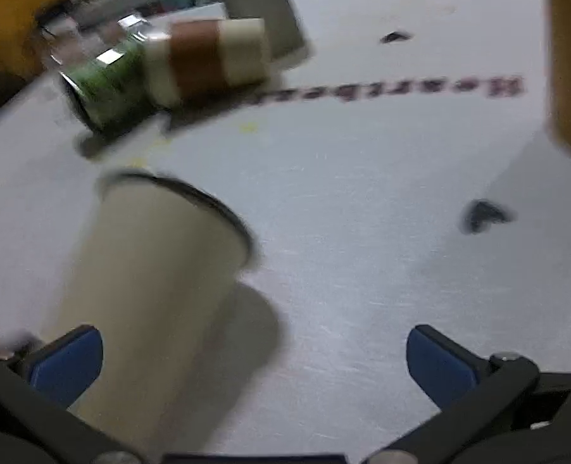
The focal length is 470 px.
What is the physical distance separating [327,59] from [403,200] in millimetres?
212

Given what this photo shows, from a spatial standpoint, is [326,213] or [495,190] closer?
[495,190]

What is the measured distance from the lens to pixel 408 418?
17.0cm

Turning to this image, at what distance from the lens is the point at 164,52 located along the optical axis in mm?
370

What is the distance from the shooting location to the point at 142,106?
46.1 cm

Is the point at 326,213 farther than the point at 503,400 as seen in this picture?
Yes

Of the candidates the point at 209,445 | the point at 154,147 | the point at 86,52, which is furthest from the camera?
the point at 86,52

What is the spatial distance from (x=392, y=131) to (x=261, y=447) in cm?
21.6

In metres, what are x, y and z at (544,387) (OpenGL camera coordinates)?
(0.052, -0.031, -0.080)

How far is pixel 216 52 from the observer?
1.227ft

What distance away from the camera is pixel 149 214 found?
0.590ft

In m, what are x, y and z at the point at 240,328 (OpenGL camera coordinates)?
(-0.021, -0.047, -0.225)

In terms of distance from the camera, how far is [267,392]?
196 millimetres

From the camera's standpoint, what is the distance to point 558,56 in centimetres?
21.3

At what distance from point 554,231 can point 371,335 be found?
4.18 inches

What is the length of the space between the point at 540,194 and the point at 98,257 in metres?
0.219

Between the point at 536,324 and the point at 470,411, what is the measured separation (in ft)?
0.433

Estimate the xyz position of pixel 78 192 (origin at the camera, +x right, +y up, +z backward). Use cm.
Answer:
(-17.4, 3.2, -37.0)

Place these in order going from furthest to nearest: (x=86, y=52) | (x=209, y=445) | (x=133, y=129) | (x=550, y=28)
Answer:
(x=86, y=52) > (x=133, y=129) > (x=550, y=28) > (x=209, y=445)

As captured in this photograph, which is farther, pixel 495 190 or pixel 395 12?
pixel 395 12

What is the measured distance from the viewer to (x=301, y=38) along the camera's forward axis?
452mm

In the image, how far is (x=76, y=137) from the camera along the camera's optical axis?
0.461 meters

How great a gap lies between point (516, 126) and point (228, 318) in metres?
0.211
